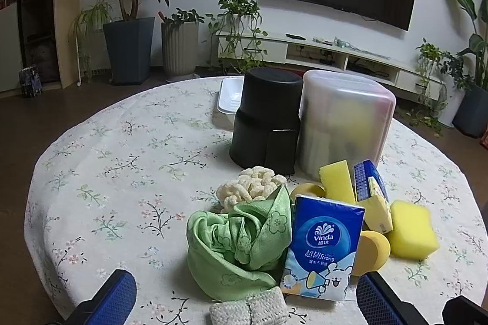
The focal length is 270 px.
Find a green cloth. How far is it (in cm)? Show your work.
Pixel: (236, 246)
Edge pixels: (188, 265), (291, 233)
Span in the image = √((291 - 188)² + (265 - 233)²) = 108 px
Physical span ≈ 7.5 cm
Depth = focal length · physical span / span in the image = 270 · 7.5 / 108 = 18.8 cm
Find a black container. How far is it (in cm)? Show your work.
Pixel: (267, 120)
Edge pixels: (235, 114), (299, 124)
Span in the image = √((299 - 235)² + (124 - 114)²) = 65 px
Physical span ≈ 7.6 cm
Depth = focal length · physical span / span in the image = 270 · 7.6 / 65 = 31.6 cm
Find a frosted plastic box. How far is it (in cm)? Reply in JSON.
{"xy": [347, 111], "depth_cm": 26.2}
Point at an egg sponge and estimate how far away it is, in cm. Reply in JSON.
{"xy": [412, 238], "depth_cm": 22.8}
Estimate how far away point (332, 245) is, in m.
0.183
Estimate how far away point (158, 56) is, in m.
2.001
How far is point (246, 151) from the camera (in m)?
0.315
